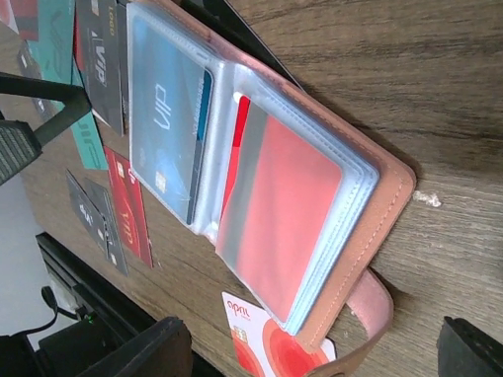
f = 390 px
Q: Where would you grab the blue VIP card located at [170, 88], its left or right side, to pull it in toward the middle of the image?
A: Right.
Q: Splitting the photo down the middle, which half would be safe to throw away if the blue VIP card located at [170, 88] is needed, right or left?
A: Right.
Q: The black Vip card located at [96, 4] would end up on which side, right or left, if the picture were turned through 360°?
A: Left.
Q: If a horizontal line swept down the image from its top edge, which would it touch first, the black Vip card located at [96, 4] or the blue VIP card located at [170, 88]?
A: The black Vip card.
